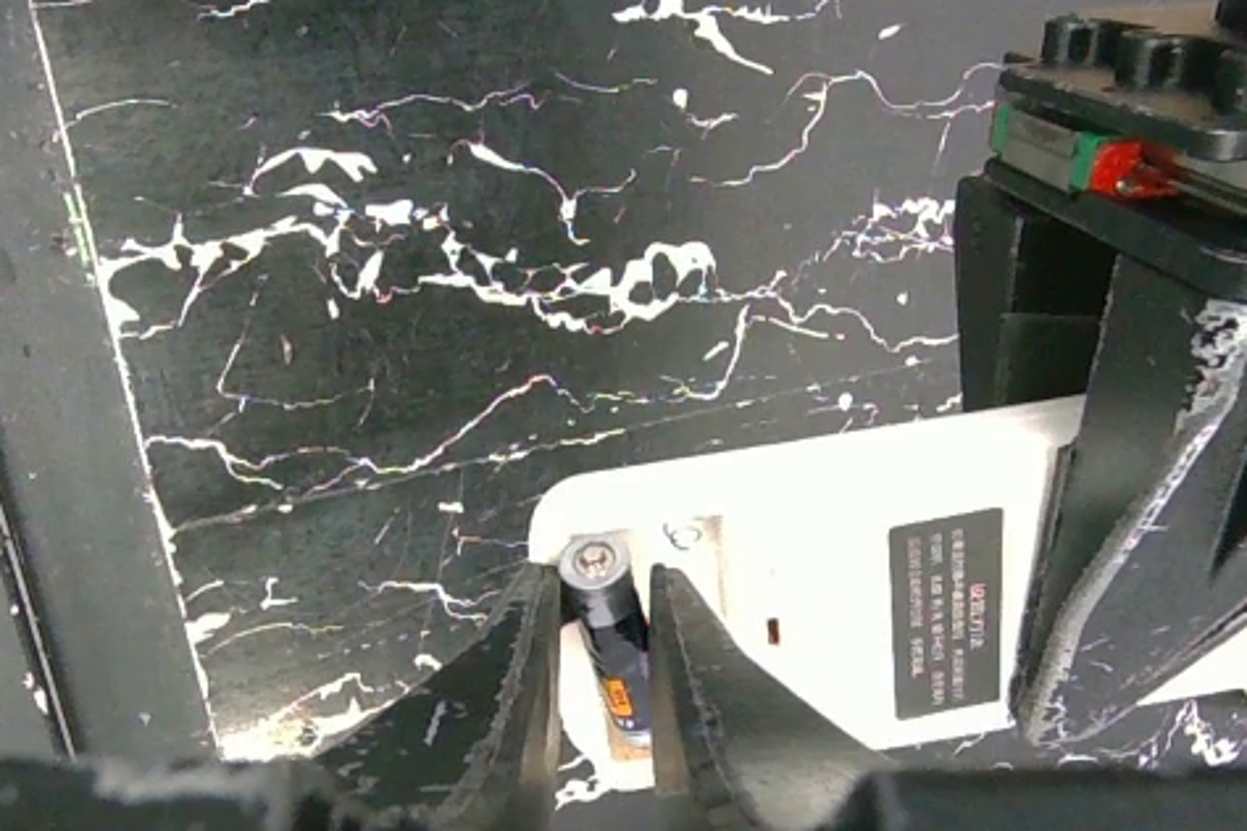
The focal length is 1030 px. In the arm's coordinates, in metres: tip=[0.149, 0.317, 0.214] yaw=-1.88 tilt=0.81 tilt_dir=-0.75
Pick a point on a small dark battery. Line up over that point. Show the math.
Small dark battery: pixel (598, 582)
Spot straight below the gripper: (605, 589)
Gap right in the image ≈ -0.004 m
Gap up in the image ≈ 0.004 m
Image right, in the arm's axes = (cos(yaw), sin(yaw)) = (cos(-1.88), sin(-1.88)) = (-0.304, -0.953)
Image up, in the arm's axes = (-sin(yaw), cos(yaw)) = (0.953, -0.304)
Move = gap right * image right + gap up * image up = -0.004 * (-0.304, -0.953) + 0.004 * (0.953, -0.304) = (0.005, 0.003) m
Goal = tip + move = (0.149, 0.317) + (0.005, 0.003) = (0.154, 0.320) m
Distance to move = sqrt(0.005^2 + 0.003^2) = 0.006 m
Lined up already (within 0.02 m)? 0.006 < 0.02, so yes
